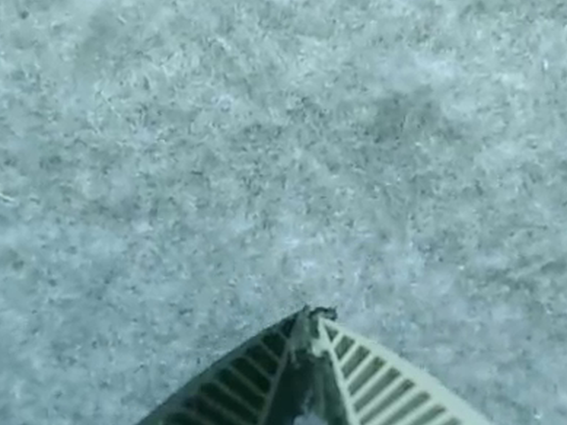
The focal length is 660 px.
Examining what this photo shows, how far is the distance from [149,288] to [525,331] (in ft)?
0.26

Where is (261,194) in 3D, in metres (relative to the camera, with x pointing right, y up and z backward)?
(-0.005, 0.004, -0.142)

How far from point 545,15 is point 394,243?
0.202ft

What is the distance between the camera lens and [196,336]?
0.14m

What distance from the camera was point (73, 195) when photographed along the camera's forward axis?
0.14 metres

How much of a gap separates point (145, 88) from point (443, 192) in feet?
0.23

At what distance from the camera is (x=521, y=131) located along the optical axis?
0.14 m

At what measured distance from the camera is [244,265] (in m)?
0.14

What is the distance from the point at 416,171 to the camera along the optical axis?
14.0 centimetres

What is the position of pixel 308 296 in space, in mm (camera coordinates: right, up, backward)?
(5, -18, -139)

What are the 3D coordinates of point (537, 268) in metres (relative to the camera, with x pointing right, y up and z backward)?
(0.054, -0.012, -0.135)

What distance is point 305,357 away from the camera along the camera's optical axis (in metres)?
0.12

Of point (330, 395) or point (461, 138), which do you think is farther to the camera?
point (461, 138)

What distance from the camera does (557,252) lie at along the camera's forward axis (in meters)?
0.14

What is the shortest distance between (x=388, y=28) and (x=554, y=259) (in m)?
0.06

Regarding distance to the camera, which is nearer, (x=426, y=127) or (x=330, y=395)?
(x=330, y=395)

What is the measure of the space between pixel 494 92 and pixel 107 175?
86 mm

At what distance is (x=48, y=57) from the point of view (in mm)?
150

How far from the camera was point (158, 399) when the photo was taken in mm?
138

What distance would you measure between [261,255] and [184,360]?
0.03 metres

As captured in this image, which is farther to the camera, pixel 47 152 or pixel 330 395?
pixel 47 152
